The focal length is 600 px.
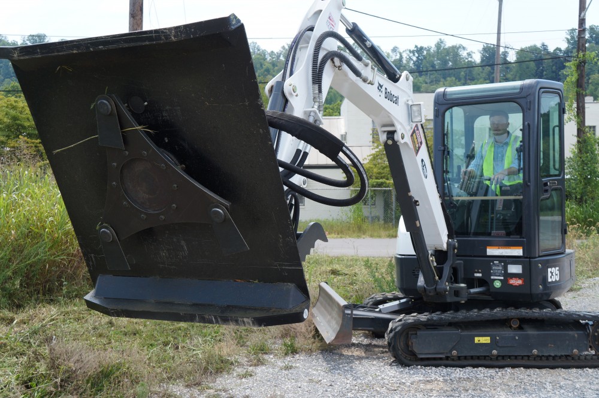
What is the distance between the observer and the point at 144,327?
19.6ft

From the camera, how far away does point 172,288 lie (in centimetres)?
305

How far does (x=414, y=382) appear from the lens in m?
4.92

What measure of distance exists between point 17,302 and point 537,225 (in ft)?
17.9

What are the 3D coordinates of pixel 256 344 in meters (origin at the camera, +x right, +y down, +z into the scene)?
(-0.41, 1.39, 5.70)

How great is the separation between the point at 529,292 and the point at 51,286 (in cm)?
525

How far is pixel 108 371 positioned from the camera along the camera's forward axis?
4344 mm

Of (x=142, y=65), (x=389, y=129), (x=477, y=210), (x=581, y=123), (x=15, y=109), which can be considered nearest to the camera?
(x=142, y=65)

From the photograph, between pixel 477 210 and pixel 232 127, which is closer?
pixel 232 127

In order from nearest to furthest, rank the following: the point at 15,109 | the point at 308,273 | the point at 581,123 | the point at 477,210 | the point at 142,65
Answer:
the point at 142,65 → the point at 477,210 → the point at 308,273 → the point at 581,123 → the point at 15,109

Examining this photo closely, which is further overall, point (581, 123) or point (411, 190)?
point (581, 123)

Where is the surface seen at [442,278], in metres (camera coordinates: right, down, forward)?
(1.32, 0.73, 5.51)

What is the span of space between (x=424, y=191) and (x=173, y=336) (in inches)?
110

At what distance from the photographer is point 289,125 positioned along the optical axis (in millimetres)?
3014

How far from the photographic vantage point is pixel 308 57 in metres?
3.75

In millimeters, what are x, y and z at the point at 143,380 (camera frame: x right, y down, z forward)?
(-1154, 1345, 4418)

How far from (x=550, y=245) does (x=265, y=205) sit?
3.95 metres

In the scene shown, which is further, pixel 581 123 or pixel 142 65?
pixel 581 123

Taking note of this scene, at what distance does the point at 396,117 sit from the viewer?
4777 millimetres

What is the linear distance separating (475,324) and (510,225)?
1.00 m

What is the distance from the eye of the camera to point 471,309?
5.93 m

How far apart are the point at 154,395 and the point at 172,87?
99.4 inches

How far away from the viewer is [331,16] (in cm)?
412
